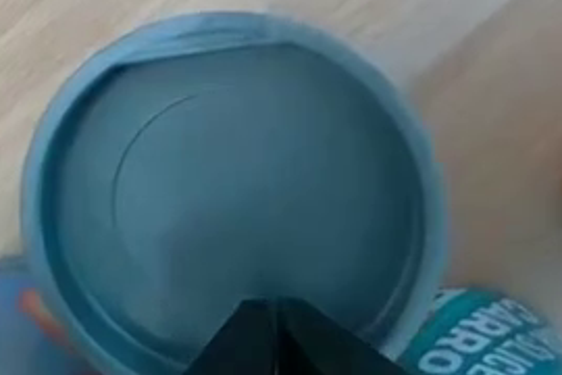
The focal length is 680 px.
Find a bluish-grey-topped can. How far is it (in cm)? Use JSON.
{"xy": [232, 182], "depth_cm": 11.1}
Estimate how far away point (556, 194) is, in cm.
15.1
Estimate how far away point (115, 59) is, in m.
0.104
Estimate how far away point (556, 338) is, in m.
0.147
